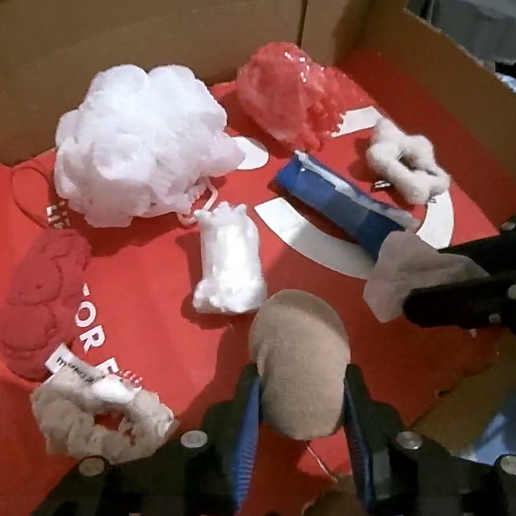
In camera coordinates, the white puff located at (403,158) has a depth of 0.217 meters.
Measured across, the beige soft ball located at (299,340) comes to 0.031 meters.
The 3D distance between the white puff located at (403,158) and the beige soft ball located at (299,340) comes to 0.163 meters.
